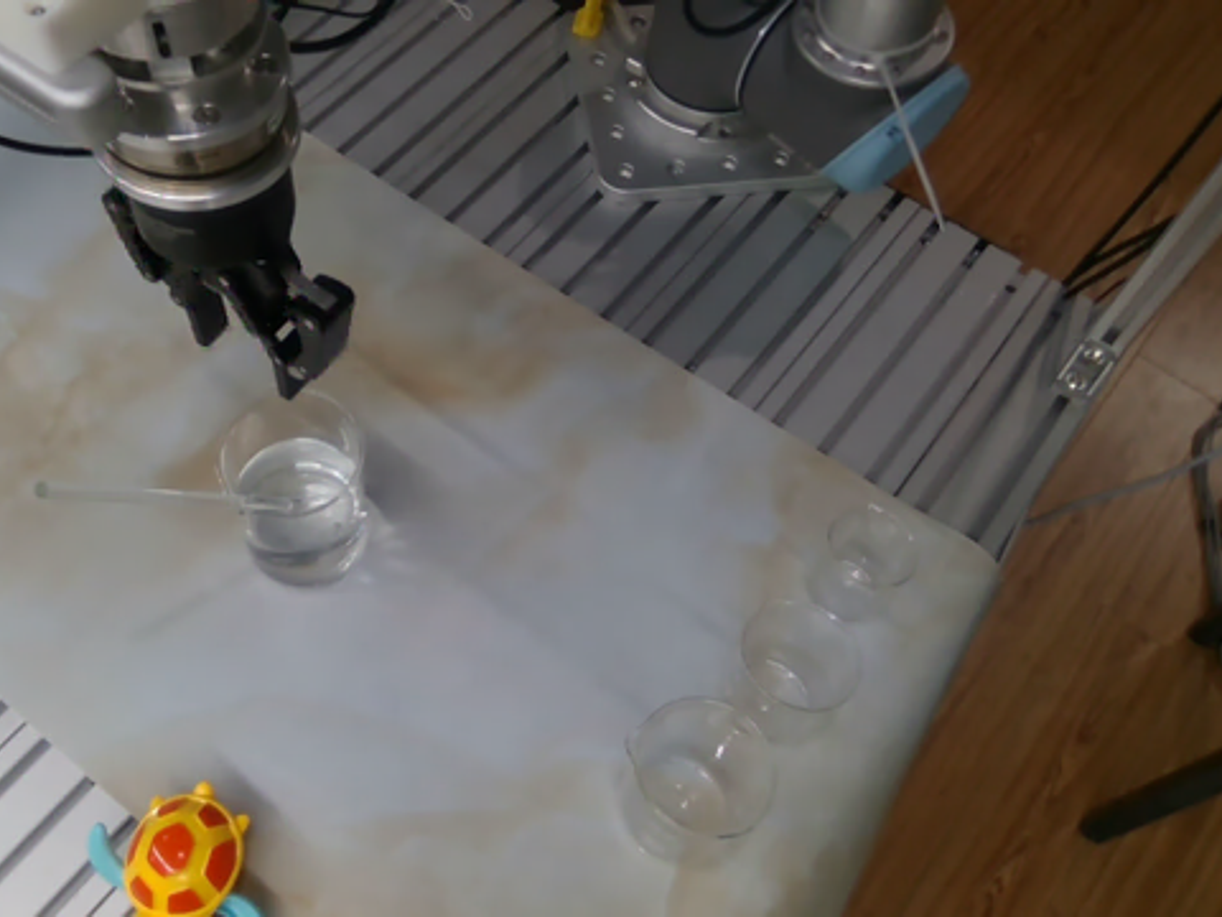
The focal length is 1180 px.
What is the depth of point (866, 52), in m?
0.815
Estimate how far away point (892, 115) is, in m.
0.848
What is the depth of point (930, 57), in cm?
82.5
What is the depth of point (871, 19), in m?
0.790
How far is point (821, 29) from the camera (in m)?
0.830
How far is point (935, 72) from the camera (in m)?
0.833
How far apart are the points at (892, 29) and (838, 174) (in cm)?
12.9
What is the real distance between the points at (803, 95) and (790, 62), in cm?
2.7
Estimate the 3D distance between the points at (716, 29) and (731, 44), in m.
0.018
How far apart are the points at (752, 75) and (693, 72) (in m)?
0.066
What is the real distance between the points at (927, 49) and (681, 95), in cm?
22.5
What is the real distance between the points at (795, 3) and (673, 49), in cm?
10.8
